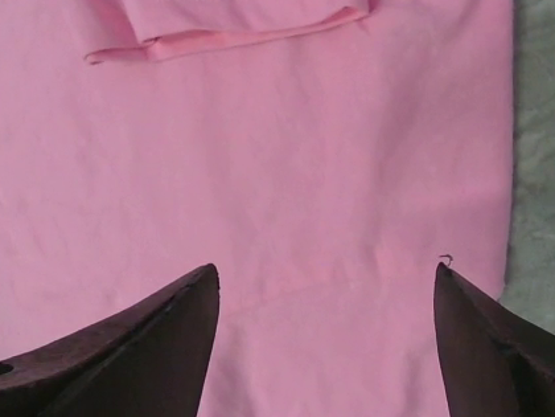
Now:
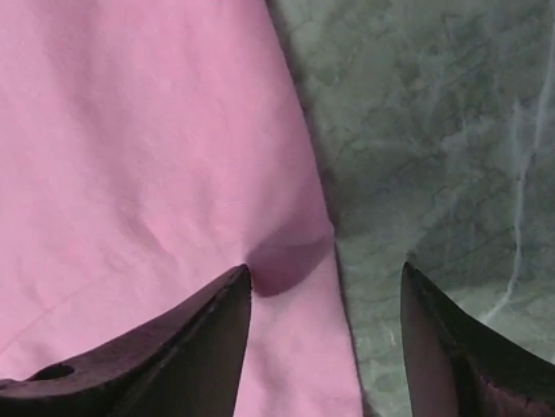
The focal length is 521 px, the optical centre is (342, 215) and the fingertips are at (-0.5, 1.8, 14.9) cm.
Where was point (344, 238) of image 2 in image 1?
[506, 296]
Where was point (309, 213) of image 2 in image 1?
[491, 271]
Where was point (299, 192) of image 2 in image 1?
[492, 252]
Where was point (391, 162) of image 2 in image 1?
out of view
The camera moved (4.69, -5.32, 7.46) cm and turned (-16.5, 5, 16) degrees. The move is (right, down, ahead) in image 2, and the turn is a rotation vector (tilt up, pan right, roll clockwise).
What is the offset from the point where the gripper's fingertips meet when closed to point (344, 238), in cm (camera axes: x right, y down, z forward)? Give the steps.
In image 1: (506, 296)
Lens distortion: small
With the camera's turn undone = (506, 296) rotated by (16.5, -5, -16) degrees = (454, 105)
Parallax in y = 105 - 238 = -133 px
Pixels from centre = 105 - 215 = -110 px
Depth = (focal length * move down - pixels from centre * move ahead) / parallax = (521 * (-5.32) - (-110) * 7.46) / (-133) = (-2771.72 - (-820.6)) / (-133) = -1951.12 / (-133) = 14.7 cm
Right of the camera = (x - centre x) * depth / focal length = (344 - 342) * 14.7 / 521 = 0.1 cm
Down from the camera = (y - centre y) * depth / focal length = (238 - 215) * 14.7 / 521 = 0.6 cm
From the fingertips = (right, down, depth) - fingertips = (0.1, 0.6, 14.7) - (-0.5, 1.8, 14.9) = (0.6, -1.2, -0.2) cm
Is that point where the fingertips would close? maybe
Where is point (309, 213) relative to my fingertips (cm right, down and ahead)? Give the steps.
In image 1: (491, 271)
Lens distortion: small
With the camera's turn undone = (491, 271) rotated by (16.5, -5, -16) degrees = (434, 85)
Parallax in y = 85 - 213 = -128 px
Pixels from centre = 85 - 215 = -130 px
Depth = (focal length * move down - pixels from centre * move ahead) / parallax = (521 * (-5.32) - (-130) * 7.46) / (-128) = (-2771.72 - (-969.8)) / (-128) = -1801.92 / (-128) = 14.1 cm
Right of the camera = (x - centre x) * depth / focal length = (309 - 342) * 14.1 / 521 = -0.9 cm
Down from the camera = (y - centre y) * depth / focal length = (213 - 215) * 14.1 / 521 = -0.1 cm
From the fingertips = (right, down, depth) - fingertips = (-0.9, -0.1, 14.1) - (-0.5, 1.8, 14.9) = (-0.4, -1.9, -0.8) cm
Is that point where the fingertips would close? no
